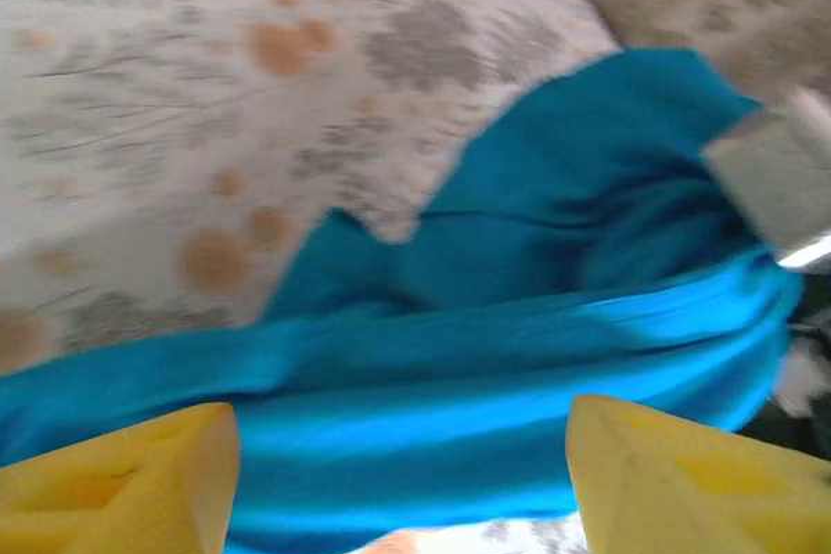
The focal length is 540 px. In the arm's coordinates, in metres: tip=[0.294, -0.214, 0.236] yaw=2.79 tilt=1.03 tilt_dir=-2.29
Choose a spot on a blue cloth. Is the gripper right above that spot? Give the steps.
Blue cloth: at (407, 377)
Going straight down, the gripper lands at: (171, 479)
Gap right in the picture ≈ 0.036 m
Gap up in the picture ≈ 0.023 m
Picture right, in the arm's axes = (cos(yaw), sin(yaw)) = (cos(2.79), sin(2.79)) = (-0.939, 0.344)
Picture up, in the arm's axes = (-sin(yaw), cos(yaw)) = (-0.344, -0.939)
Move = gap right · picture right + gap up · picture up = 0.036 · (-0.939, 0.344) + 0.023 · (-0.344, -0.939) = (-0.042, -0.009) m
Goal = tip + move = (0.294, -0.214) + (-0.042, -0.009) = (0.252, -0.223) m
Distance to move = √((-0.042)² + (-0.009)²) = 0.043 m
Lined up (within 0.02 m)? 0.043 ≥ 0.02, so no
